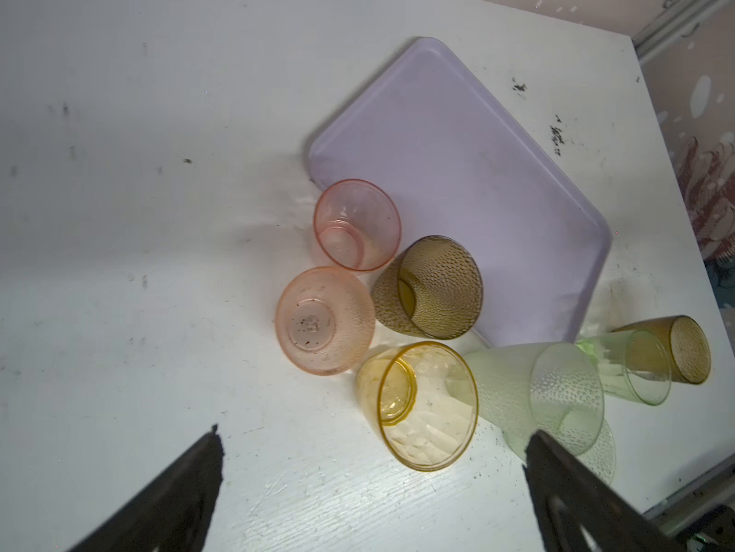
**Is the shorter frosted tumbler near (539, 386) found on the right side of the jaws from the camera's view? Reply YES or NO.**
YES.

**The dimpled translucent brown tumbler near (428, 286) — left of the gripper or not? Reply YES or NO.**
NO.

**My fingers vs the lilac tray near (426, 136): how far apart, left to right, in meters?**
right by 0.070

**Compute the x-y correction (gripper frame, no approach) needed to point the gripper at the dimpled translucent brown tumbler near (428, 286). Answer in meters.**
right by 0.059, then down by 0.068

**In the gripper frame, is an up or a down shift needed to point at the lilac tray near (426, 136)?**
up

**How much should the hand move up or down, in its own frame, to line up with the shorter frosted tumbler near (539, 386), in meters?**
down by 0.090

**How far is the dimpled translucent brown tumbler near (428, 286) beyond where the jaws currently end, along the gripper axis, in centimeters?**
21.2

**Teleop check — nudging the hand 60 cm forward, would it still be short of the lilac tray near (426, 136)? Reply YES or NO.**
NO.

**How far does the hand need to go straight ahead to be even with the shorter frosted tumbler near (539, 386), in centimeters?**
10.8

